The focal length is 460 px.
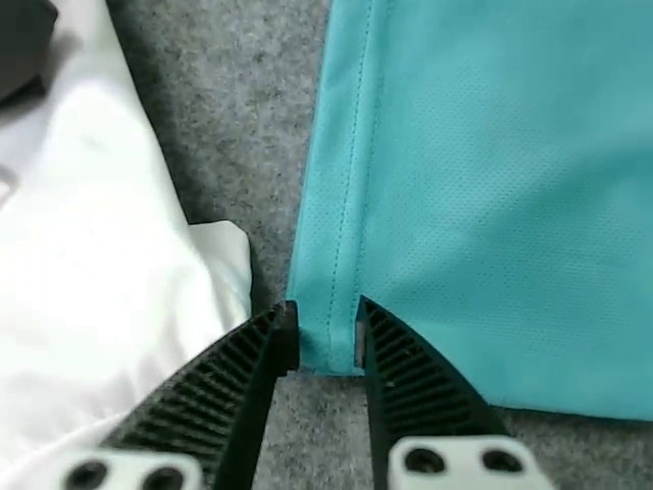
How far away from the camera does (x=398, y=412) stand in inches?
3.39

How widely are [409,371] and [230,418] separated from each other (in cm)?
3.8

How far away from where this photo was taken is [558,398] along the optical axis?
0.133 m

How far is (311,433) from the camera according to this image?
0.468 ft

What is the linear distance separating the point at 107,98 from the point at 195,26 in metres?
0.051

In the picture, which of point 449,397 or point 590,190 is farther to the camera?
point 590,190

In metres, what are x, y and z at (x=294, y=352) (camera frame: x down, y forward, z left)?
(0.029, 0.117, 0.005)

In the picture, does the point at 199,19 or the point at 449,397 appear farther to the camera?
the point at 199,19

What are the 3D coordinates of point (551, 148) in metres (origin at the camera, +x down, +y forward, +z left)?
(-0.027, 0.141, -0.072)

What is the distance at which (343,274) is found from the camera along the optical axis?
13.6 cm

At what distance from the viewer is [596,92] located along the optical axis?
5.63 inches

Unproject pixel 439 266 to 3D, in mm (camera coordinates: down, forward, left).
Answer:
(8, 138, -37)

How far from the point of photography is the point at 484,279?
13.8 centimetres

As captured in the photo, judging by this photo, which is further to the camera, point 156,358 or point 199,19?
point 199,19

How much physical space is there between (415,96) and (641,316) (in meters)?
0.093

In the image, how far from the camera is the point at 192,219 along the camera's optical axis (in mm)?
150

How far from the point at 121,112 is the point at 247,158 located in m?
0.042

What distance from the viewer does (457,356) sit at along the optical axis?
0.446ft

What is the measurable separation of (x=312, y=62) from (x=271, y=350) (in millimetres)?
95

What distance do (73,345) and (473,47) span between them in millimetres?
142

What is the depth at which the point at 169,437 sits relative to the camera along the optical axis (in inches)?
3.20
